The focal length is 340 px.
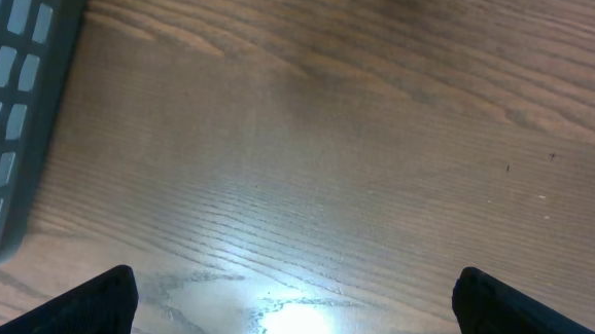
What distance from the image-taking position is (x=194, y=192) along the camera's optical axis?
293 millimetres

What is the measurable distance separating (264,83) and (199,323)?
8.78 inches

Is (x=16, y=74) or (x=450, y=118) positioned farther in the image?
(x=450, y=118)

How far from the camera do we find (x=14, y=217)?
275 millimetres

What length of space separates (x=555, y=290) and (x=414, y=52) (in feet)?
0.80

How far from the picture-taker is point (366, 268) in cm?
29.6

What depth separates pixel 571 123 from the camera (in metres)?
0.28

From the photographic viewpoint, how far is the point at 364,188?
0.29 meters

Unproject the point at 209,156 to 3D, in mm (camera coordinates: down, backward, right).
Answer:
(-9, -290, -77)

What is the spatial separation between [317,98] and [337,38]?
0.172 ft

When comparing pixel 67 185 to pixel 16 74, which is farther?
pixel 67 185

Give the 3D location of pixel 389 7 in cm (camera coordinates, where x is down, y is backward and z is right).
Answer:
(-13.3, -27.9, 7.7)

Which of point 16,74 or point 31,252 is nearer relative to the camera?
point 16,74

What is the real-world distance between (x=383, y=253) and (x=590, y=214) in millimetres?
181

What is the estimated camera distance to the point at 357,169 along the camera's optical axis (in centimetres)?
28.9

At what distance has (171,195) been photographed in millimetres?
293

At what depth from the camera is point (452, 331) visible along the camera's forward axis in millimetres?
299

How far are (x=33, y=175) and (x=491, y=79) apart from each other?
1.312 feet

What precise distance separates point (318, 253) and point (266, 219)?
5.5 centimetres

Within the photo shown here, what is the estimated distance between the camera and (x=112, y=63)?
285 millimetres

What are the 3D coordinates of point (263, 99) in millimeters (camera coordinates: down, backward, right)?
(-58, -286, -30)
